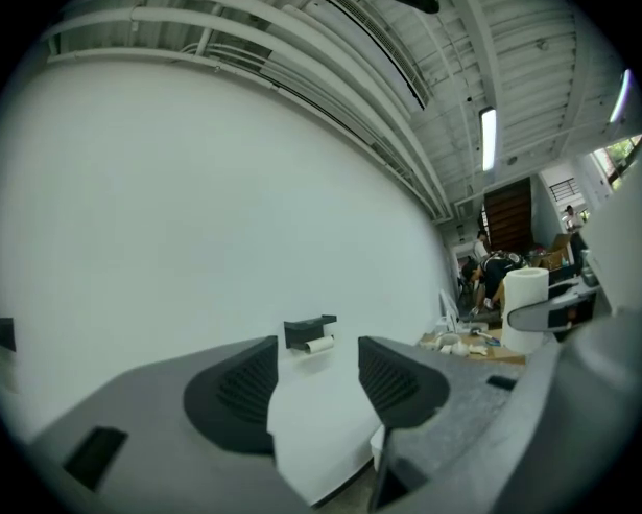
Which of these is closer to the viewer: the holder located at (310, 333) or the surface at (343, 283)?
The holder located at (310, 333)
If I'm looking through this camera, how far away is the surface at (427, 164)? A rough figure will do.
Around 59 in
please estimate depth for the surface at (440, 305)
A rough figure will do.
Around 77 in
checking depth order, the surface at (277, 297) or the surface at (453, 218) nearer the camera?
The surface at (277, 297)
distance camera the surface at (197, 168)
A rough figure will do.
Around 17 in
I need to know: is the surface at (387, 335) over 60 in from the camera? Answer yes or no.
No
